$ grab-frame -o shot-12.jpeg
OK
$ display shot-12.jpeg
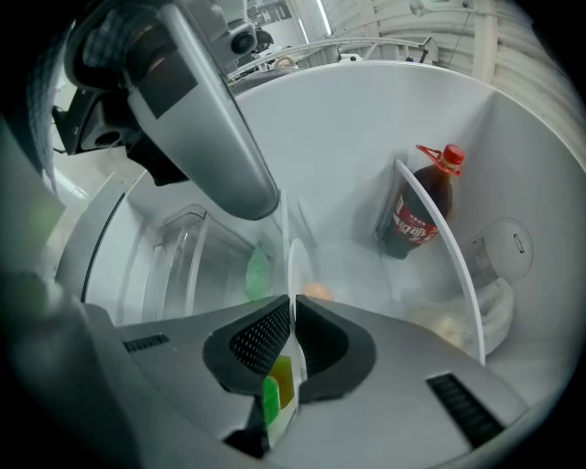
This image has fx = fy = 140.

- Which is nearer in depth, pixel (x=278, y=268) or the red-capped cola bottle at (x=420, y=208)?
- the red-capped cola bottle at (x=420, y=208)
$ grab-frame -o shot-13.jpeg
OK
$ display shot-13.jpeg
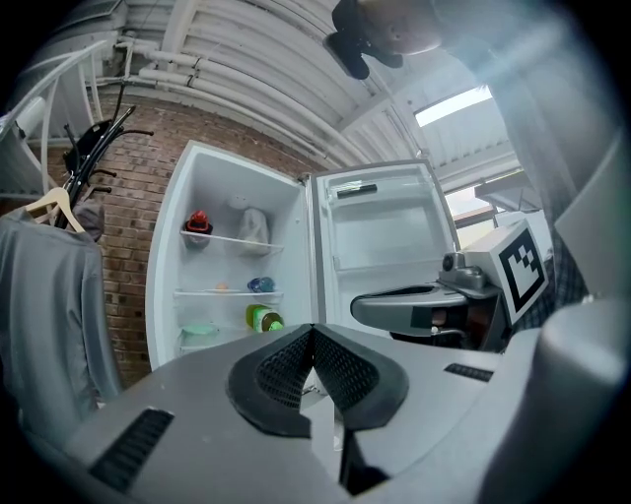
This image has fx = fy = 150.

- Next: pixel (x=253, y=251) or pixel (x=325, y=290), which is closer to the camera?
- pixel (x=325, y=290)
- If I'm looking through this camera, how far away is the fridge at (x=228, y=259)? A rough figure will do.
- 73 cm
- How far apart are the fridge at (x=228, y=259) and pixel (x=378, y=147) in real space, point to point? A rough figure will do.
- 239 cm
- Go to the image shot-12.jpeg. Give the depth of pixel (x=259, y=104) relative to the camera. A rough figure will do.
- 12 cm
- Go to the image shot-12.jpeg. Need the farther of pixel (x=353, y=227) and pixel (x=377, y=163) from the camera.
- pixel (x=353, y=227)
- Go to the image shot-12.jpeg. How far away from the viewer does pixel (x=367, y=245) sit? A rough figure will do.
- 40 cm
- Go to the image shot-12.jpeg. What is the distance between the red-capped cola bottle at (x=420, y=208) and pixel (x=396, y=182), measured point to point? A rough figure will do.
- 7 cm
